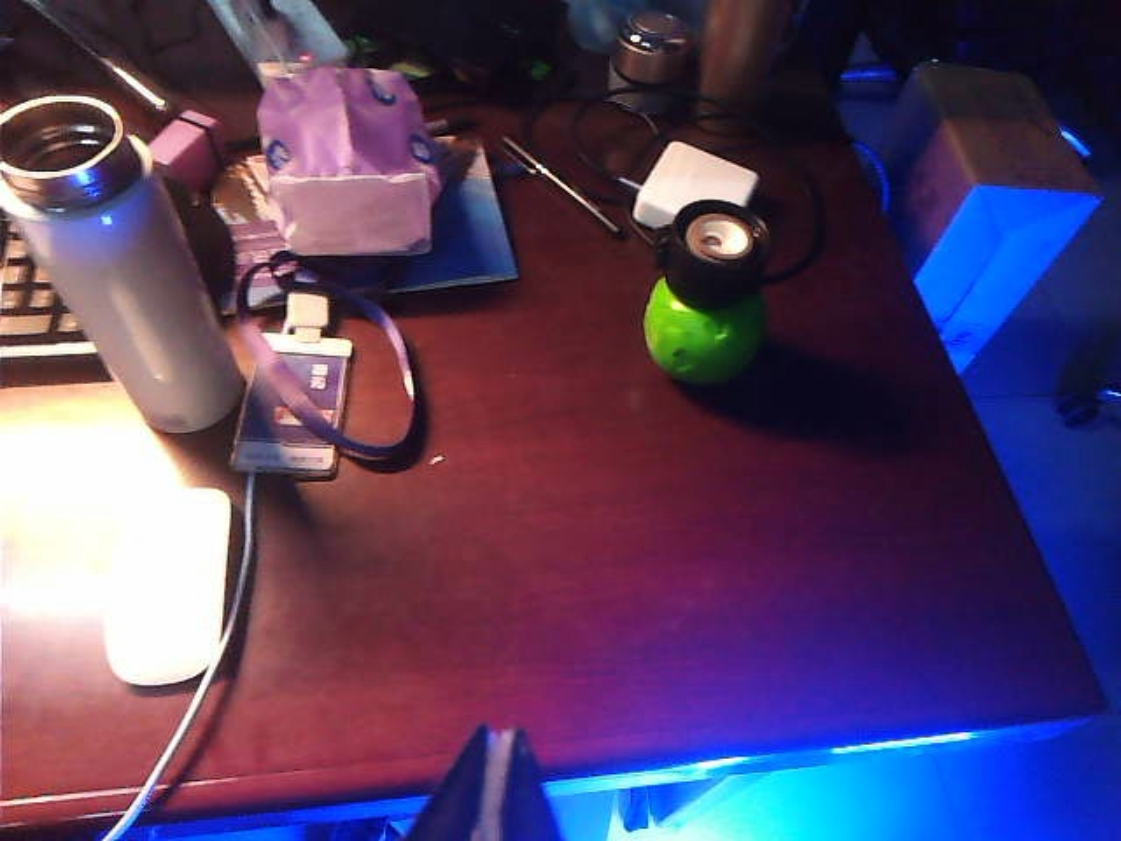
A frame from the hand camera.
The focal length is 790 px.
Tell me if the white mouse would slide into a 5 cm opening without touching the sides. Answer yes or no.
no

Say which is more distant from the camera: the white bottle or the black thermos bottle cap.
black thermos bottle cap

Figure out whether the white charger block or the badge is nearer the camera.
badge

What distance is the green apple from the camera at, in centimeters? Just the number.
50.2

